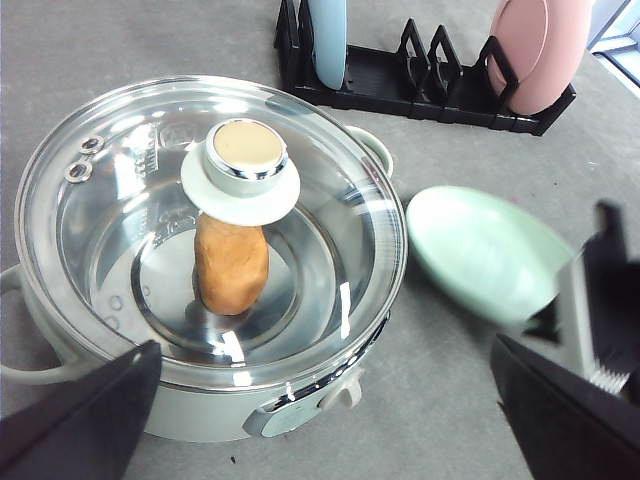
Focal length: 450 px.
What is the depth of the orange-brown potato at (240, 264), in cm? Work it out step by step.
Real size ≈ 5.3 cm
Edges: (195, 263), (268, 266)
Apparent size = √((268 − 195)² + (266 − 263)²) = 73 px
Distance from the camera = focal length × real size ÷ apparent size = 450 × 5.3 ÷ 73 = 32.7 cm
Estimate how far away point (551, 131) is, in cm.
71.8
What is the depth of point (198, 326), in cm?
36.0
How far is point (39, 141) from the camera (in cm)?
45.3
